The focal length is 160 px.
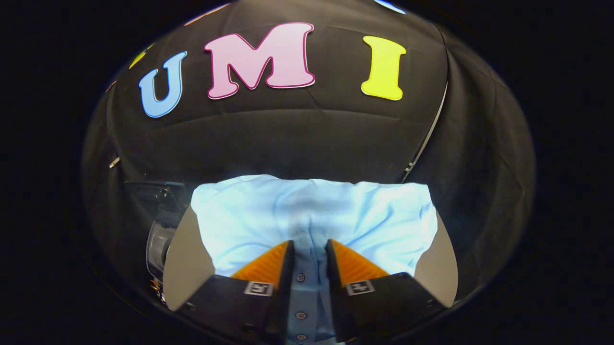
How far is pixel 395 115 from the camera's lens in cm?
45.5

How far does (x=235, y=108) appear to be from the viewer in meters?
0.422

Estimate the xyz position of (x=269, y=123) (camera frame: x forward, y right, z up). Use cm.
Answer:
(47.5, -13.7, 20.7)

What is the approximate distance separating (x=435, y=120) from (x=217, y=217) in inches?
30.66

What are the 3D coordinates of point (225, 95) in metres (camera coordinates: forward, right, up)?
(0.382, -0.275, 0.308)

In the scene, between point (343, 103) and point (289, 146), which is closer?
point (343, 103)

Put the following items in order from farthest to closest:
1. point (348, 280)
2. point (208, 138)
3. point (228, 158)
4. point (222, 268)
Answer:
point (228, 158) > point (208, 138) > point (222, 268) > point (348, 280)

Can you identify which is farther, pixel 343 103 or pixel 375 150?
pixel 375 150

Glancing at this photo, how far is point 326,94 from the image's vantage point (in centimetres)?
40.8

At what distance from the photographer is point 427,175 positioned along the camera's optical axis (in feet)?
1.917

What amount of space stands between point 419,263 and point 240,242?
8.26 inches

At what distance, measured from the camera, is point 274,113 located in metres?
0.451

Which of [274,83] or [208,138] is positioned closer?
[274,83]

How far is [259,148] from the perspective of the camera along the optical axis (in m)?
0.540

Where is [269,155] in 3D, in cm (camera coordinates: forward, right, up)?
(56.3, -15.3, 9.9)

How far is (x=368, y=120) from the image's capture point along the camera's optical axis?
47.5 cm

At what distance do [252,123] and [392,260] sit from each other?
0.539m

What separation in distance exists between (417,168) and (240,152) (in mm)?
787

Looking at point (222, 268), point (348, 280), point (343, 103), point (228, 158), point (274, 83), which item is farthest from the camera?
point (228, 158)

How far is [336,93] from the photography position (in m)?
0.406

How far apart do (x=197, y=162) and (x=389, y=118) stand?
0.787 m

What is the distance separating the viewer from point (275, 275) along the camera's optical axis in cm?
8.2
